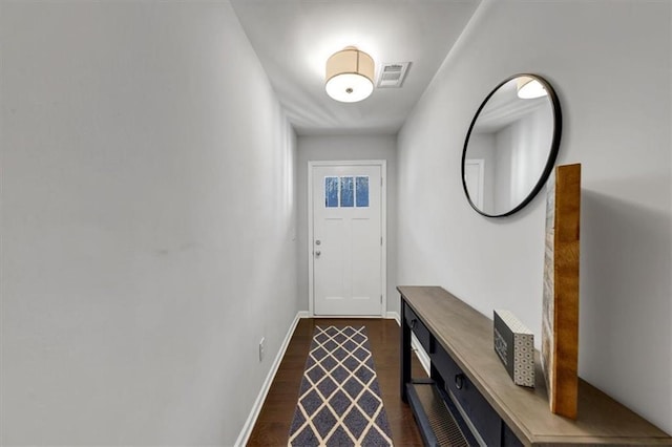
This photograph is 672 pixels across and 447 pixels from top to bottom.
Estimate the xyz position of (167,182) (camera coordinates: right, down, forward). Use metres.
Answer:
(-0.56, -0.14, 0.91)

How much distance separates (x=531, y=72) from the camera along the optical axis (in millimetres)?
1097

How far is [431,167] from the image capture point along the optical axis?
2.25 metres

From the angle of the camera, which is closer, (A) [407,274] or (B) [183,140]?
(B) [183,140]

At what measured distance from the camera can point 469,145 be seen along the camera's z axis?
157cm

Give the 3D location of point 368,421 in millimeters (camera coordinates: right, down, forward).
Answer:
(207, 1281, 1757)

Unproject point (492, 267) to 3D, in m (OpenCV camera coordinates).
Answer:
(0.79, 0.22, 1.37)

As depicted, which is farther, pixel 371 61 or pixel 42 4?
pixel 371 61

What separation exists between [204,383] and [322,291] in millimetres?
2463

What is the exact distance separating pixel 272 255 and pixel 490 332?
1.67m

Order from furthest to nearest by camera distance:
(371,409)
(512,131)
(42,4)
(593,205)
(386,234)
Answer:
(386,234)
(371,409)
(512,131)
(593,205)
(42,4)

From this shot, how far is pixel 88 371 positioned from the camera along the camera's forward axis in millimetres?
623

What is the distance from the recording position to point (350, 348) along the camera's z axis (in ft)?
8.85

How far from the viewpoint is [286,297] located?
2873mm

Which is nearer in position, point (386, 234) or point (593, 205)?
point (593, 205)

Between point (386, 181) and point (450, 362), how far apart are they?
8.44 feet

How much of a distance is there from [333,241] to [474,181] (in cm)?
221

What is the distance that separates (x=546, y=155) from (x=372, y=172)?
254 centimetres

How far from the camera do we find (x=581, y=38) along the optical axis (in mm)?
883

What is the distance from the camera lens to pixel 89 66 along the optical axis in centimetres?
63

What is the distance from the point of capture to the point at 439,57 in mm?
1862

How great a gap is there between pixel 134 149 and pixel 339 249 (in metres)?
2.89

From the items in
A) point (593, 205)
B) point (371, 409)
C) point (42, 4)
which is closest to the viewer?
point (42, 4)
